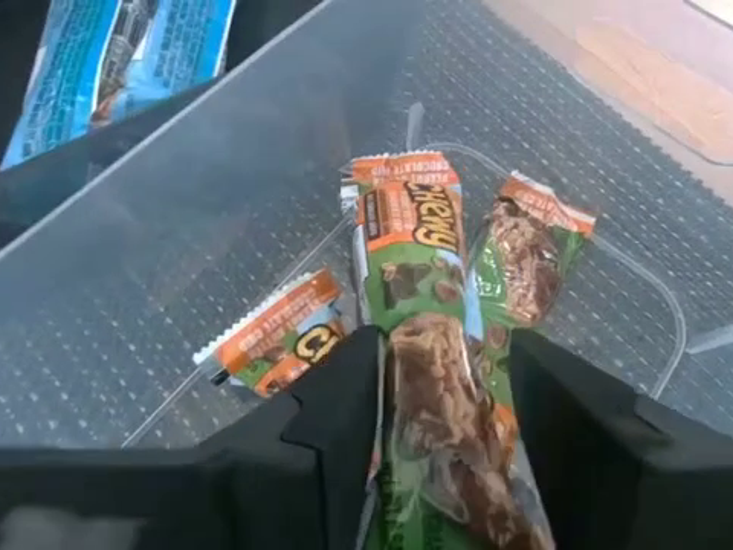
camera to the green-and-tan granola bar at pixel x=425, y=291 distance pls
[A] 11 cm
[B] 16 cm
[C] 33 cm
[D] 23 cm
A
camera to point x=329, y=469 distance pls
[A] 7 cm
[B] 12 cm
[C] 4 cm
A
camera to point x=442, y=515 distance pls
[A] 6 cm
[B] 9 cm
B
